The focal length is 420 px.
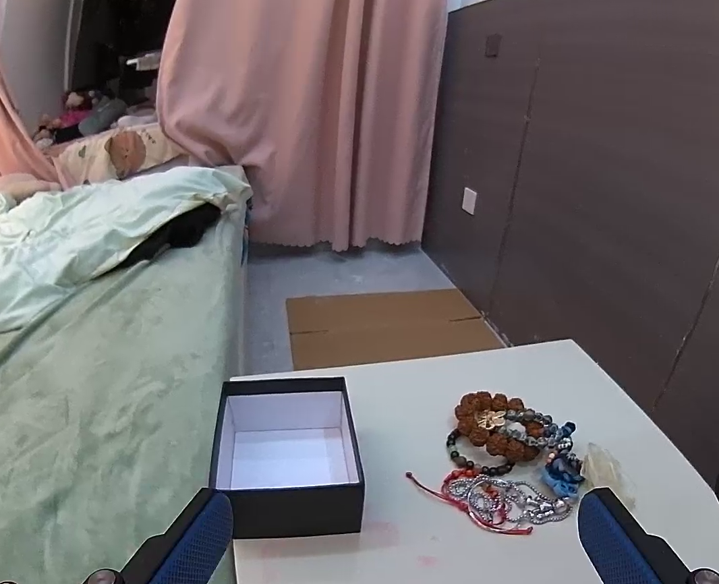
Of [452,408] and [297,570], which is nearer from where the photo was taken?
[297,570]

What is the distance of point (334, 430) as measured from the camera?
357mm

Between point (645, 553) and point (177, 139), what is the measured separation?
1668 mm

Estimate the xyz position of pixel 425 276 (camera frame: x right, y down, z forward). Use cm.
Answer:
(27.6, -6.6, 173.2)

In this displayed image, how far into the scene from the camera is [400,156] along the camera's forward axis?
5.552ft

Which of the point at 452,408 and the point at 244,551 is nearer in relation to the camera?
the point at 244,551

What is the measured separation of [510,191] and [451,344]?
53.2cm

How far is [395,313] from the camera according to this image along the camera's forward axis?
143.7 centimetres

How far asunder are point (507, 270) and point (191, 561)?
131.4cm

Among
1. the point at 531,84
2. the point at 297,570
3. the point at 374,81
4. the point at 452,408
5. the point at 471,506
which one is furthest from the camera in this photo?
the point at 374,81

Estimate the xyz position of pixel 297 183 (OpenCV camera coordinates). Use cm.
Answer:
(-25.7, -45.1, 166.9)

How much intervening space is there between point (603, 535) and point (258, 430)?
0.321 meters

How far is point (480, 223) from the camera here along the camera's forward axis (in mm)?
1432

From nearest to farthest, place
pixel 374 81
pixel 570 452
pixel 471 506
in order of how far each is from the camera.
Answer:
pixel 471 506
pixel 570 452
pixel 374 81

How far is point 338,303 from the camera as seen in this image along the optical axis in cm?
148.9

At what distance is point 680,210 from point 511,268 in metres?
0.648

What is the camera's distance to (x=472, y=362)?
46.3cm

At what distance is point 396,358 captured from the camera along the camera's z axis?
120.5 cm

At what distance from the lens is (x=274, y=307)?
1457 millimetres

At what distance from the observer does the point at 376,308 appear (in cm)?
146.7

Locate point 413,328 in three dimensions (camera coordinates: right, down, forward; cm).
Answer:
(17.8, 12.0, 135.9)

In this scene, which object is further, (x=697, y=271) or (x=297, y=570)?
(x=697, y=271)

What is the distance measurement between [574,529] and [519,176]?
1120 millimetres
